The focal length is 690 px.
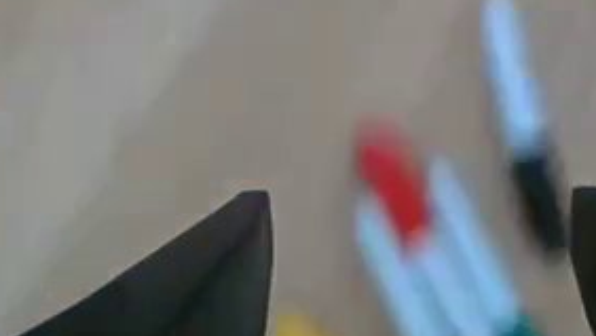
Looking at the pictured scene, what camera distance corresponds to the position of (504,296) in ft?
0.706

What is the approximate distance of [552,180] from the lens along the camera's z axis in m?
0.222

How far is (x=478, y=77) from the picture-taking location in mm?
229

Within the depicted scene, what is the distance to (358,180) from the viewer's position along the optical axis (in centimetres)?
22.3

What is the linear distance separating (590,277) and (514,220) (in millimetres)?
131

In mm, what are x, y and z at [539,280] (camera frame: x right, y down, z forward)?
(79, 36, 222)

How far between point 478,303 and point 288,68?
3.77 inches

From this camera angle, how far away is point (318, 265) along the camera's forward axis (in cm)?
21.9

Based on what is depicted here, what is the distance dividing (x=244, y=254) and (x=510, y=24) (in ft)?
0.574

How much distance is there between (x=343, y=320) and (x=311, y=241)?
0.085 ft

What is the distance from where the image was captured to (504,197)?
0.225 meters

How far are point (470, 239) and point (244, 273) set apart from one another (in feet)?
0.467

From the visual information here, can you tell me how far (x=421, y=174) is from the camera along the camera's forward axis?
8.80 inches

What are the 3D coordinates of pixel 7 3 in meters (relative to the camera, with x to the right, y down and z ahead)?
(-0.093, -0.053, 0.223)

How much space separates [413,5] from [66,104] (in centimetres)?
11.9

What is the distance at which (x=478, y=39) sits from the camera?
0.231 m

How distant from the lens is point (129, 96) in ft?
0.728

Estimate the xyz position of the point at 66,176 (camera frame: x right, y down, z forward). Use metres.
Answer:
(-0.071, 0.002, 0.218)
